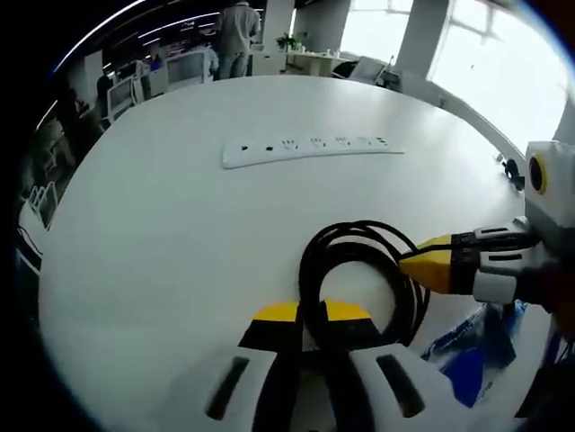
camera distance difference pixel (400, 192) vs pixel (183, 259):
8.7cm
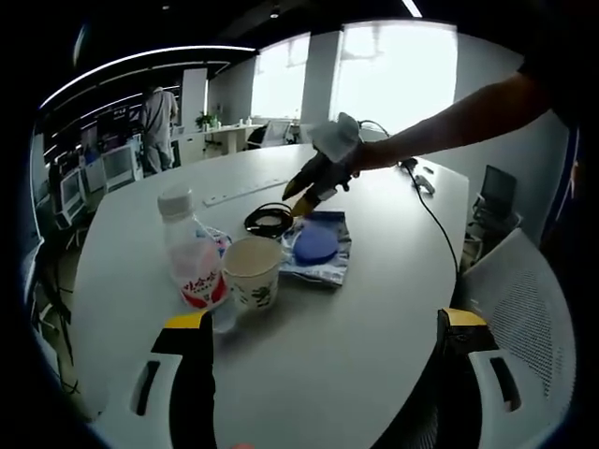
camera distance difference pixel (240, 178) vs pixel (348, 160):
34.8cm
